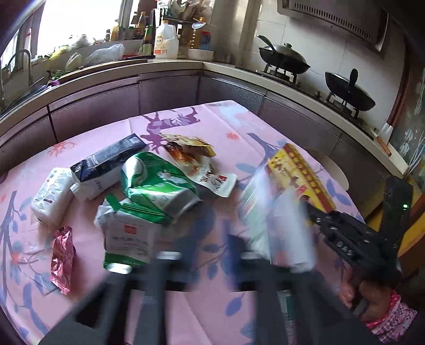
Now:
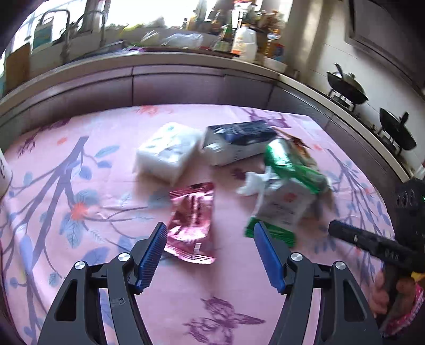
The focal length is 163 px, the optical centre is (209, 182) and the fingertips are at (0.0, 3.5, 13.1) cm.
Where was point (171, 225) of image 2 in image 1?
[53, 263]
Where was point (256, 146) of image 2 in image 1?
[116, 171]
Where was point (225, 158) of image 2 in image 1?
[90, 193]
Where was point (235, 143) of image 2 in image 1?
[89, 178]
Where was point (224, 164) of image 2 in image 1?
[93, 197]
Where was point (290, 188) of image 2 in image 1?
[121, 221]
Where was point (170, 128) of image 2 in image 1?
[53, 174]
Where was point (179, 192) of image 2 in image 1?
[55, 235]
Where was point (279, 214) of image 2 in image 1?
[132, 246]
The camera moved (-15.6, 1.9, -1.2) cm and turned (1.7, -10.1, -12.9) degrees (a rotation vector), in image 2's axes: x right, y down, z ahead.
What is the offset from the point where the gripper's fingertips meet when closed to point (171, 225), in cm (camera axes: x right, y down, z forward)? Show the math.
Same point in image 1: (53, 263)
Lens distortion: too large to triangulate
Depth by eye ≈ 15.3 cm
Right of the camera ≈ -3.7 cm
Down from the camera ≈ 4.2 cm
Offset = (right, down, depth) − fingertips = (-3.7, 4.2, 15.3) − (0.0, 3.5, 13.1) = (-3.7, 0.7, 2.2) cm
Between the fingers? no
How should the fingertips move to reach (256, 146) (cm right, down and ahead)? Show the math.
Same point in image 1: (116, 171)
Lens distortion: too large to triangulate
Depth by eye ≈ 23.8 cm
Right of the camera ≈ 7.1 cm
Down from the camera ≈ -5.5 cm
Offset = (right, down, depth) − fingertips = (7.1, -5.5, 23.8) − (0.0, 3.5, 13.1) = (7.1, -9.0, 10.7) cm
Between the fingers? no
